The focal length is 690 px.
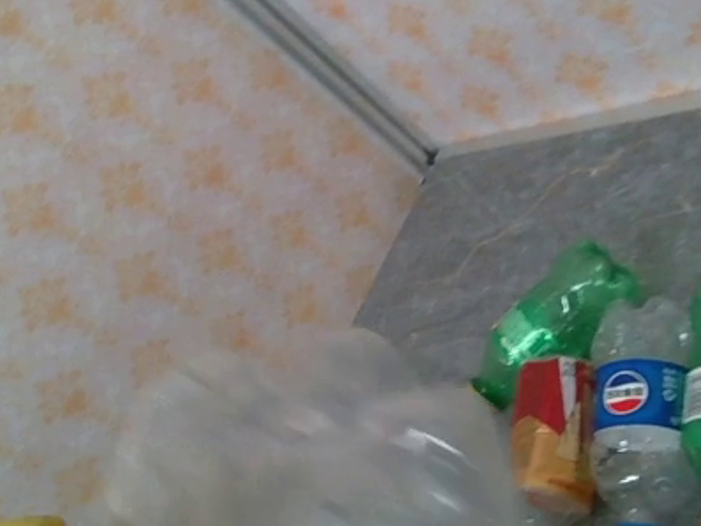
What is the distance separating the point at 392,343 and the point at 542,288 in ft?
0.784

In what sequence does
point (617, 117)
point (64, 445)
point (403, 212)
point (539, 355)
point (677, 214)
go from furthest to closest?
point (403, 212) > point (64, 445) > point (617, 117) > point (677, 214) > point (539, 355)

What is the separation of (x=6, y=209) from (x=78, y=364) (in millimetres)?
166

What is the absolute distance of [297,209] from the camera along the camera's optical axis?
838 mm

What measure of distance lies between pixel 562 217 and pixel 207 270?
1.273ft

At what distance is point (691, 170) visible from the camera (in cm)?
53.2

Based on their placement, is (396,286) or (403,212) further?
(403,212)

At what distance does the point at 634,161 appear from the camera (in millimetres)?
587

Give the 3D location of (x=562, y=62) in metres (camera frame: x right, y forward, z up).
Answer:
(0.204, 0.661, 0.192)

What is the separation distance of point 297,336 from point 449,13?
1.317ft

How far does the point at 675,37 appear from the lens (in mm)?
570

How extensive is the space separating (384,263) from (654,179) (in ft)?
1.107

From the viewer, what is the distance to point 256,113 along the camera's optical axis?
810 millimetres

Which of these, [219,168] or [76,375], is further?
[219,168]

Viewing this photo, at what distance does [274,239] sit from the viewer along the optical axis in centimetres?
82.2

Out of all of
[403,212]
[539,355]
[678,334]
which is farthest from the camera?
[403,212]

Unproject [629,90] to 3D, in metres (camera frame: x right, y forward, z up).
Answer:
(0.265, 0.648, 0.163)

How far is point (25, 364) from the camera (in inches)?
26.68

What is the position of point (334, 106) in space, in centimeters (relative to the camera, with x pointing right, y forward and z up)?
(-1.9, 86.6, 19.3)

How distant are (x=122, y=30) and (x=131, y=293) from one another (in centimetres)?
27.2

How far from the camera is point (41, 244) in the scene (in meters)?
0.687

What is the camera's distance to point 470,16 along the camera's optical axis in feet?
2.207

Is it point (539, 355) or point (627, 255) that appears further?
point (627, 255)
